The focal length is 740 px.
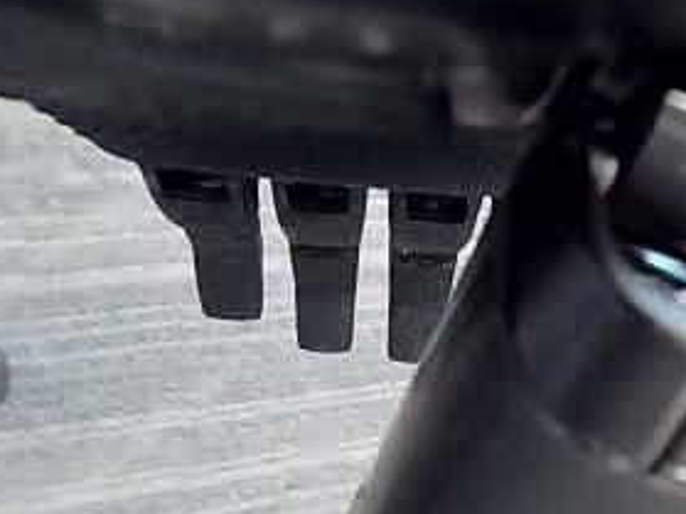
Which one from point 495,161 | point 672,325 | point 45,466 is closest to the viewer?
point 672,325

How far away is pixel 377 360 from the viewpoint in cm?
63.4

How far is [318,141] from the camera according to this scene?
7.6 centimetres

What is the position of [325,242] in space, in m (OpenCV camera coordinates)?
(-0.003, -0.002, 0.134)

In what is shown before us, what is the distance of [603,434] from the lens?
0.169ft

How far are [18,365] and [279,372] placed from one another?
0.620ft

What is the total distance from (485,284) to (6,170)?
0.609m

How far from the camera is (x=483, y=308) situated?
0.061 metres

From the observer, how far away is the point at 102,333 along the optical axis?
1.983ft

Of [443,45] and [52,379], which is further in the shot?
[52,379]

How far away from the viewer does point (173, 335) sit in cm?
61.2

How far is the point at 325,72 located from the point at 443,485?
0.112ft

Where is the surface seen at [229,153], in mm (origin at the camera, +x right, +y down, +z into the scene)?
(-12, -11, 84)

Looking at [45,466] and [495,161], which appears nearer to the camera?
[495,161]

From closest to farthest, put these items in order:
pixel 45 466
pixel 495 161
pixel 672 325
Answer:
1. pixel 672 325
2. pixel 495 161
3. pixel 45 466

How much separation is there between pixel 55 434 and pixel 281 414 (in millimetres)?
167

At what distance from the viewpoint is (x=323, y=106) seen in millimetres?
65

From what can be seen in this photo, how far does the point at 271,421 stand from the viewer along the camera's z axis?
0.614 meters

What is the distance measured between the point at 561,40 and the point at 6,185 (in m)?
0.615

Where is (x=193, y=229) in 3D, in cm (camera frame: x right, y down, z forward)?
(-2.4, -0.4, 13.0)

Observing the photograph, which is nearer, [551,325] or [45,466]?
[551,325]

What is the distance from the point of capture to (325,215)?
122 millimetres

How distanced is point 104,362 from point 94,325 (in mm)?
29
